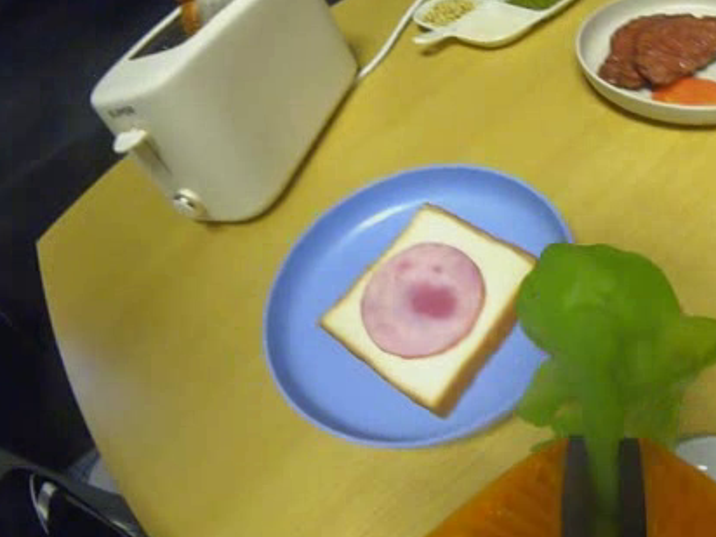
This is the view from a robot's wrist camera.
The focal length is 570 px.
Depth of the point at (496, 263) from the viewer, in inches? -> 12.5 in, roughly.
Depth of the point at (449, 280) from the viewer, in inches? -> 12.7 in, roughly.
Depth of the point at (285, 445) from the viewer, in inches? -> 14.0 in, roughly.
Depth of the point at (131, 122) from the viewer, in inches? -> 16.4 in, roughly.
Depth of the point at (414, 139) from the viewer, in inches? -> 18.6 in, roughly.
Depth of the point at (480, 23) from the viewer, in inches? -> 20.8 in, roughly.
